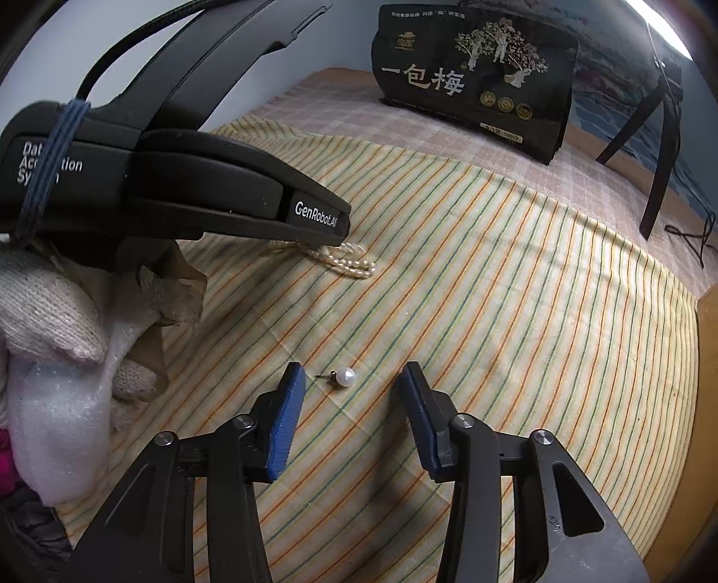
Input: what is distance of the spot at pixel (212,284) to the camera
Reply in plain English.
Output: It's roughly 15.9cm from the lens.
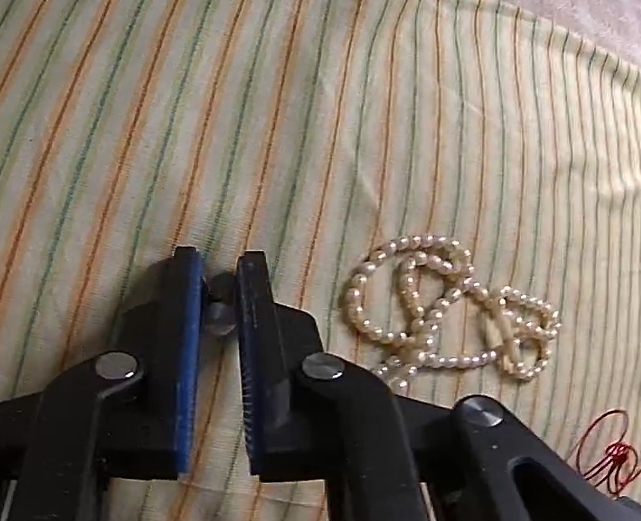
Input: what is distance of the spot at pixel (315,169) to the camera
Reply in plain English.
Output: It's roughly 13.7cm from the lens.
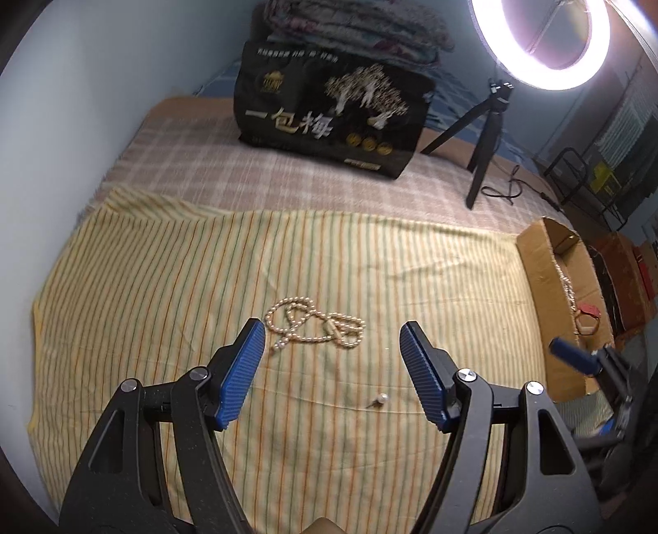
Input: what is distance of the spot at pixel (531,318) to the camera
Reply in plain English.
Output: It's roughly 24.7cm from the lens.
